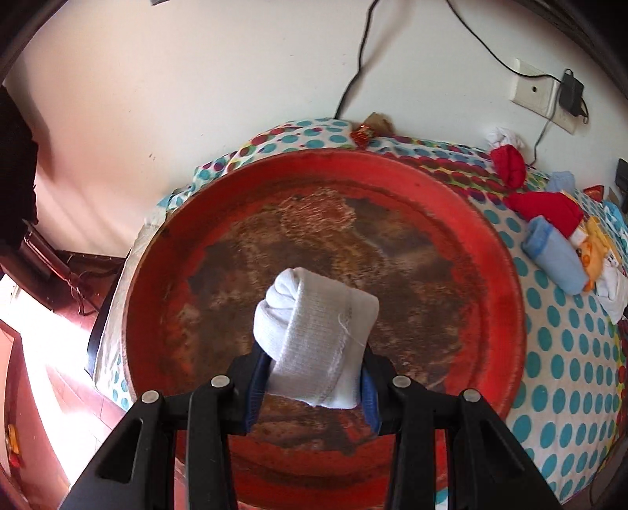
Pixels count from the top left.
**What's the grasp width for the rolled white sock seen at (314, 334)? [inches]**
1.9 inches or so.

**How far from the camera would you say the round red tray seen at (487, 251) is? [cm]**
I'd estimate 16.9 centimeters.

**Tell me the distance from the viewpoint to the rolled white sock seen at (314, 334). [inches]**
It's about 3.5 inches away.

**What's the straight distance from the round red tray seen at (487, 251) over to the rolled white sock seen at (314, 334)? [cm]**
Roughly 17.8 centimeters in a straight line.

